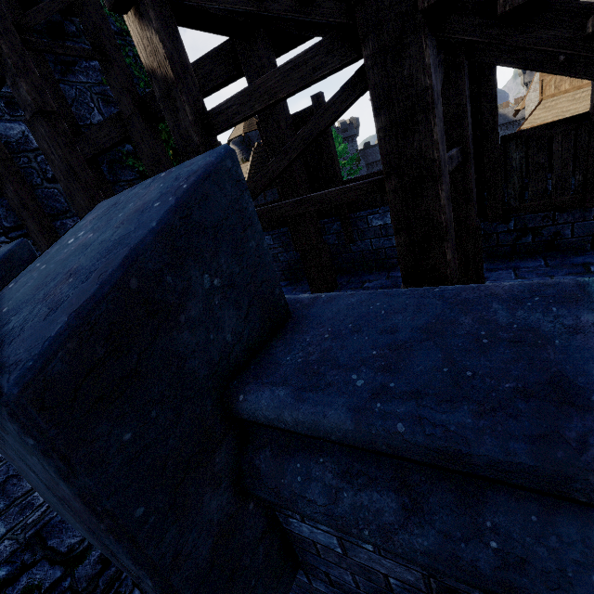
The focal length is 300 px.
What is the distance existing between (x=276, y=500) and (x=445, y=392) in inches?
33.6

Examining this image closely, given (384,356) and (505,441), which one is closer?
(505,441)

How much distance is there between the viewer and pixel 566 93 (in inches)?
640

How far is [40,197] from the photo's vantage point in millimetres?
5902

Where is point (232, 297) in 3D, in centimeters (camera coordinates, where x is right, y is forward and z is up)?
(-30, 139, 0)

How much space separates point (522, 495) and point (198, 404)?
1.11m

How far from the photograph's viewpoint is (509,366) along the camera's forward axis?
38.4 inches

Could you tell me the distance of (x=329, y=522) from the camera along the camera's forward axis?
1.13 metres

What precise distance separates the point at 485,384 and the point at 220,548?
1.26m

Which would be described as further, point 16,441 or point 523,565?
point 16,441

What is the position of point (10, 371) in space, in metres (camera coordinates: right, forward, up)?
(-0.79, 0.82, -0.21)

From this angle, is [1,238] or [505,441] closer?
[505,441]

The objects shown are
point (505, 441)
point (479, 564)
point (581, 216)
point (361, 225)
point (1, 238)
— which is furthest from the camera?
point (1, 238)

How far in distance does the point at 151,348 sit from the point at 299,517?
1.11 metres

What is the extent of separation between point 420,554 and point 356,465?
1.00 feet

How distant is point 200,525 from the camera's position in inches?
46.6

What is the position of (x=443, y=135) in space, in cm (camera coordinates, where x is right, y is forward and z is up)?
(94, 192, 104)

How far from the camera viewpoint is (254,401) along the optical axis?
1.23 meters

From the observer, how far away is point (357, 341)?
1.36 meters

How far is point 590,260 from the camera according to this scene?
3344 mm

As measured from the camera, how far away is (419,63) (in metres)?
1.68

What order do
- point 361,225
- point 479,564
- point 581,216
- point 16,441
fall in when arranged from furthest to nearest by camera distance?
point 361,225
point 581,216
point 16,441
point 479,564

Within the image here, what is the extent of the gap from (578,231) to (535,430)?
4075mm
